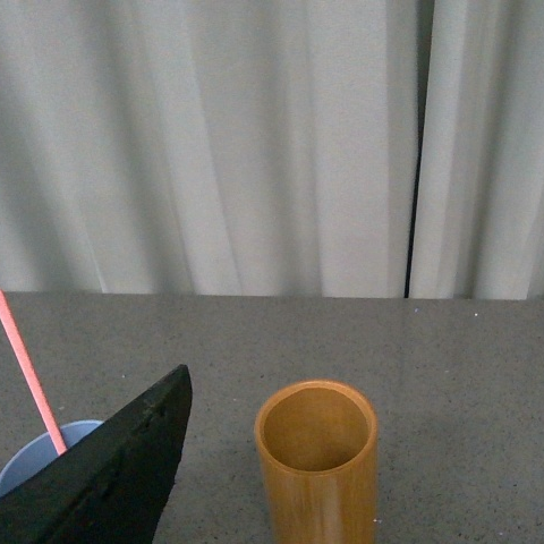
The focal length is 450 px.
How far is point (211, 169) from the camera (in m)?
0.565
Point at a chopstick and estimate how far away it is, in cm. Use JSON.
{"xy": [26, 367], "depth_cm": 31.3}
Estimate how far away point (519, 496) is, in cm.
38.5
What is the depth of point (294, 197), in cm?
63.0
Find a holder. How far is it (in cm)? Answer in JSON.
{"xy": [315, 458], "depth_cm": 34.1}
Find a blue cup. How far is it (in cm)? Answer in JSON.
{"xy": [41, 447], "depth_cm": 32.0}
